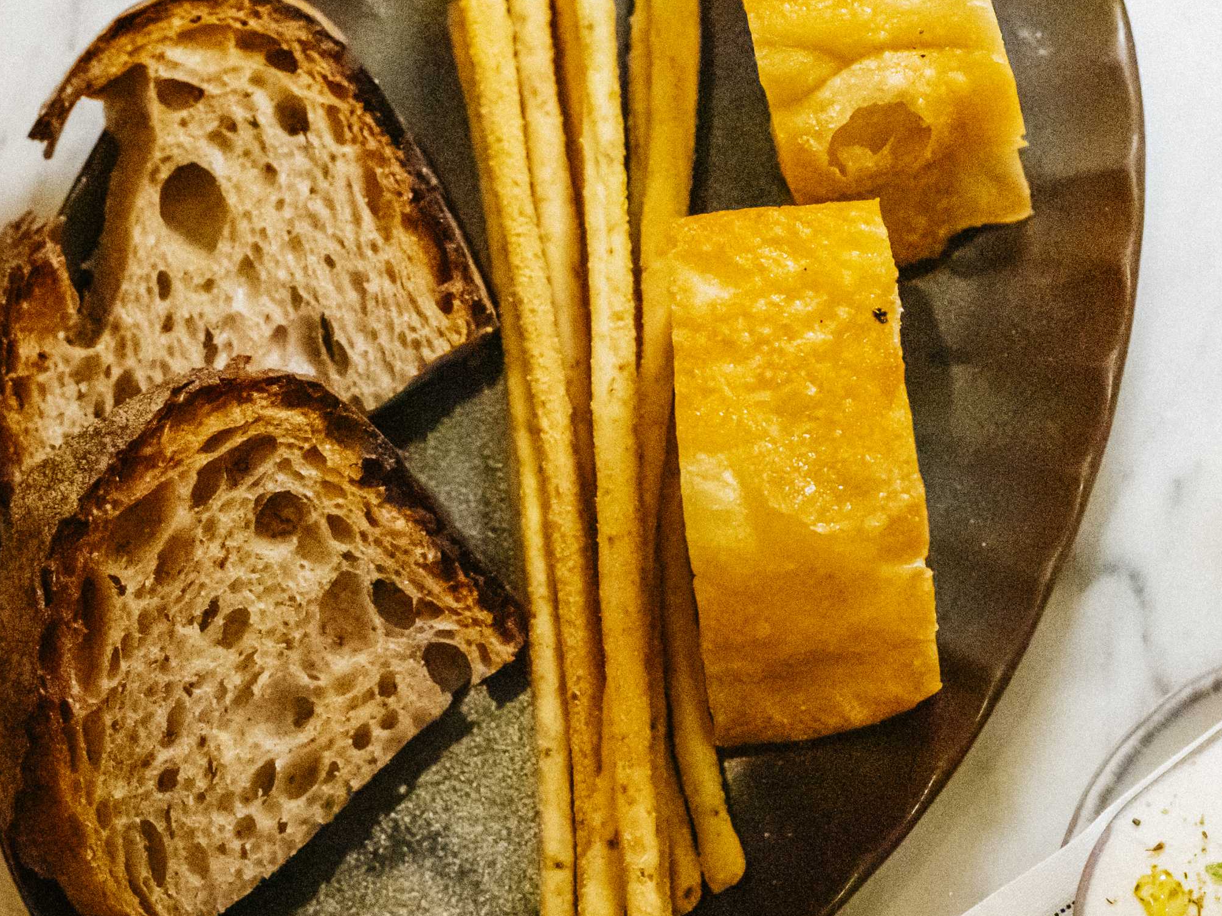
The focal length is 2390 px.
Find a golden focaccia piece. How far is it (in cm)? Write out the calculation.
Position in the image: (800, 471)
Endpoints: (773, 210), (824, 733)
Apparent size = sqrt((824 - 773)^2 + (733 - 210)^2) = 525 px
Actual size: about 9.6 cm
Depth = focal length * actual size / apparent size = 2390 * 9.6 / 525 = 43.7 cm
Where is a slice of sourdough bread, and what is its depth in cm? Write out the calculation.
Position in the image: (212, 647)
Endpoints: (58, 880), (366, 418)
Apparent size = sqrt((366 - 58)^2 + (880 - 418)^2) = 555 px
Actual size: about 10.8 cm
Depth = focal length * actual size / apparent size = 2390 * 10.8 / 555 = 46.5 cm
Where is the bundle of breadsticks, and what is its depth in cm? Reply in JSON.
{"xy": [597, 343], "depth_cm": 46.2}
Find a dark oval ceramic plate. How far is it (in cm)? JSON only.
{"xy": [996, 464], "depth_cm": 45.9}
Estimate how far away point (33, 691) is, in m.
0.448
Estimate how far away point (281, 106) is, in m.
0.483
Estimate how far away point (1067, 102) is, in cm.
46.3
